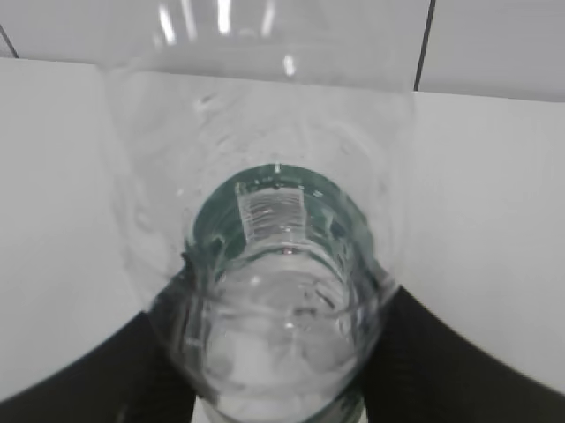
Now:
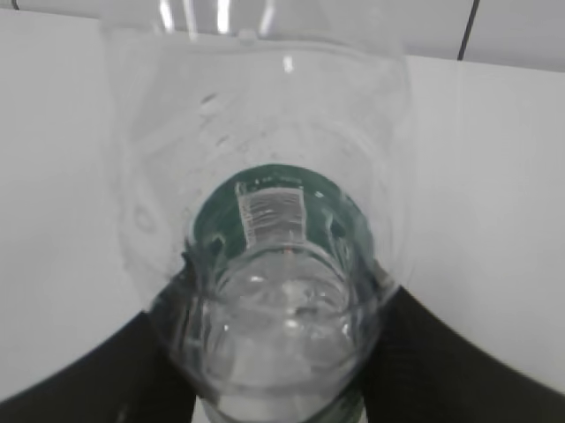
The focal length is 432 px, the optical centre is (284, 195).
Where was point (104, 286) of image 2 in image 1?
[118, 314]
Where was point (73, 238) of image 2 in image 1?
[88, 273]
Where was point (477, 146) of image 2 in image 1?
[425, 170]
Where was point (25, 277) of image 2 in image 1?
[50, 310]
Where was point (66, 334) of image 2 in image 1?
hidden
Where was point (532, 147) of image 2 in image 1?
[472, 168]
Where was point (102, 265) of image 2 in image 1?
[115, 296]
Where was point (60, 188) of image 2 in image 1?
[71, 228]
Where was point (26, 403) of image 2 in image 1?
on the gripper
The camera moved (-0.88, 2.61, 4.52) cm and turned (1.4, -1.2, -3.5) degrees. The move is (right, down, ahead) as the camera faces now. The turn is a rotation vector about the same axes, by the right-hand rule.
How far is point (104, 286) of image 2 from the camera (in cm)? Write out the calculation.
Match in image 1: (118, 314)
Lens distortion: small
Without the rotation = (118, 314) rotated by (-1.4, 1.2, 3.5) degrees = (120, 314)
Disparity in y = 314 - 286 = 28 px
Pixels from centre = 314 - 195 = 119 px
Depth = (focal length * move down - pixels from centre * move ahead) / disparity = (432 * 2.61 - 119 * 4.52) / 28 = (1127.52 - 537.88) / 28 = 589.64 / 28 = 21.1 cm
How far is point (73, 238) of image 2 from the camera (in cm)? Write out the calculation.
Match in image 1: (88, 273)
Lens distortion: small
Without the rotation = (88, 273) rotated by (-1.4, 1.2, 3.5) degrees = (93, 271)
Disparity in y = 271 - 238 = 33 px
Pixels from centre = 271 - 195 = 76 px
Depth = (focal length * move down - pixels from centre * move ahead) / disparity = (432 * 2.61 - 76 * 4.52) / 33 = (1127.52 - 343.52) / 33 = 784 / 33 = 23.8 cm
